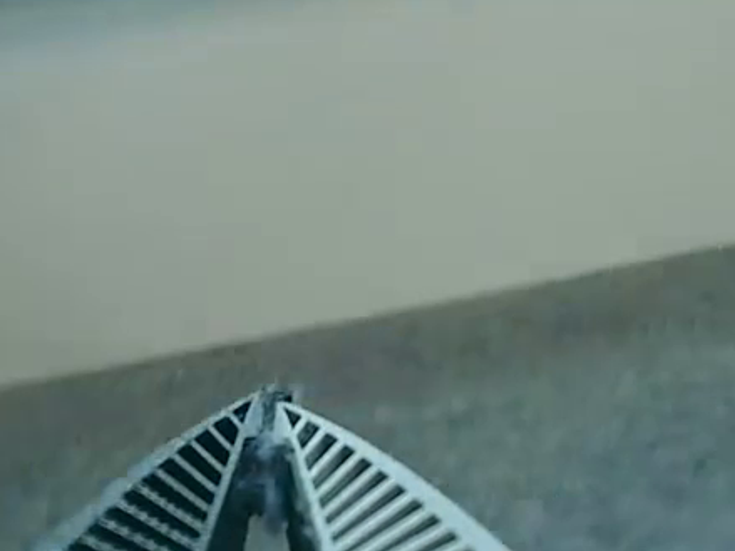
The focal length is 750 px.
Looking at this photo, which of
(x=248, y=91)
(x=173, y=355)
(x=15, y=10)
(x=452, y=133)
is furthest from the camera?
(x=173, y=355)

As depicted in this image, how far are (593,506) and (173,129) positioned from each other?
295 mm

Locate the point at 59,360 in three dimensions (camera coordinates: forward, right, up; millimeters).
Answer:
(479, -200, -55)

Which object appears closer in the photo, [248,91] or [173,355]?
[248,91]

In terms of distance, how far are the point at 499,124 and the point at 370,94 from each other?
80mm

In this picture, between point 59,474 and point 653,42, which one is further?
point 653,42

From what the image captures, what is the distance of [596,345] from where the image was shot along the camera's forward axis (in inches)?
17.73

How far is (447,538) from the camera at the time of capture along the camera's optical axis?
9.2cm

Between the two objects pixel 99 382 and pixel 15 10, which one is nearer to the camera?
pixel 15 10

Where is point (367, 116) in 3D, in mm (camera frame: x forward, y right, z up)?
(449, 0, 94)

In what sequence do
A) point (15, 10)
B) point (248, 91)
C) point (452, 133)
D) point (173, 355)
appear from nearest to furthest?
point (15, 10) → point (248, 91) → point (452, 133) → point (173, 355)

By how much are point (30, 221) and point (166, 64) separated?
0.413ft

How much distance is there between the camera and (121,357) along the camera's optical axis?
484mm

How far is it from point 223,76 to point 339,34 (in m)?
0.069

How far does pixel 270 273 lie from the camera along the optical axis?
47.9 cm

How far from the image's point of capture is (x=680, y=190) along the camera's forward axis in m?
0.493

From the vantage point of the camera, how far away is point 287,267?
0.479m

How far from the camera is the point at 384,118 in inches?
17.75

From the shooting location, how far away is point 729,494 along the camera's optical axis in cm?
31.5

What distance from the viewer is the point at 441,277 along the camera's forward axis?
49.8 centimetres

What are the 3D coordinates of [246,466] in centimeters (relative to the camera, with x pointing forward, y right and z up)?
(11.0, -1.8, -2.8)

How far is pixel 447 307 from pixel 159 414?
0.683 ft

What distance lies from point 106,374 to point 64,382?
30 millimetres
